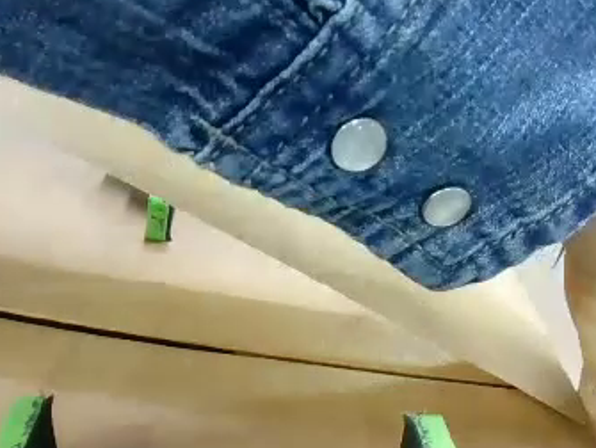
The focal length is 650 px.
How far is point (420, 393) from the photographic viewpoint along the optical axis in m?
0.200

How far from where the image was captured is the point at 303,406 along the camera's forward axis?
0.183 m

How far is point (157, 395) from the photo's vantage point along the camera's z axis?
0.170 m

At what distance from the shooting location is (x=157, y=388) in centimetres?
17.2

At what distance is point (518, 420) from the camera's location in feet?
0.649

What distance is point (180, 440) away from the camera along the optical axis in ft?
0.518

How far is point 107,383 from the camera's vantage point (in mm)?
170
